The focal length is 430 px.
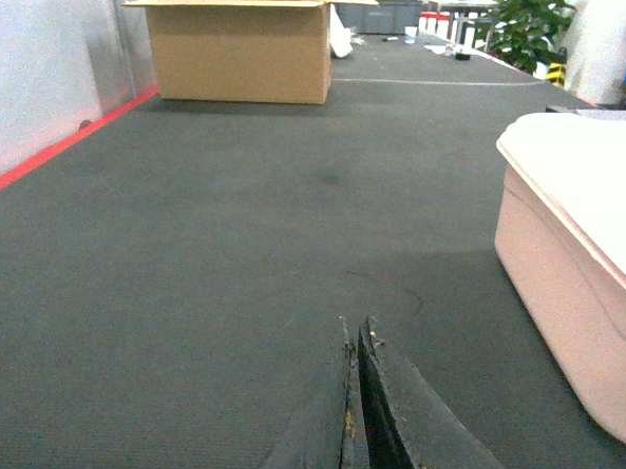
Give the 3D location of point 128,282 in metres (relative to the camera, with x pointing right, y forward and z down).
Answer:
(-0.204, 0.468, 0.054)

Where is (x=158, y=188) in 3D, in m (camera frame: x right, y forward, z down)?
(-0.250, 0.687, -0.075)

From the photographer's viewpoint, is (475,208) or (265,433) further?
(475,208)

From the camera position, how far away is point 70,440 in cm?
30.9

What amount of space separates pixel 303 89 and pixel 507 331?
902mm

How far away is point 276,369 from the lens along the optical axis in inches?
14.39

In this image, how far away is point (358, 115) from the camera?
1.07 metres

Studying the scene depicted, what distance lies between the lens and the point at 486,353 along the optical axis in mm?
379

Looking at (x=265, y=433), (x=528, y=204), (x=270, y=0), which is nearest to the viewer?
(x=265, y=433)

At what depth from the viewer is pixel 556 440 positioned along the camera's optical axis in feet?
1.01

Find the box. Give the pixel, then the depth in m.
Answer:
(579, 293), 0.316 m

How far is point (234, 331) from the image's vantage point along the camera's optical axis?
1.328ft

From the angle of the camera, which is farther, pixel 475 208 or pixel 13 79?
pixel 13 79

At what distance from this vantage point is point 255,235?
0.56 meters

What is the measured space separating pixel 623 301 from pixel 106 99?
1.16 meters

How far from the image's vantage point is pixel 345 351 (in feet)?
0.30

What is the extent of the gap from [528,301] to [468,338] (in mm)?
77

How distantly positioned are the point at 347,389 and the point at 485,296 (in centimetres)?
41.1
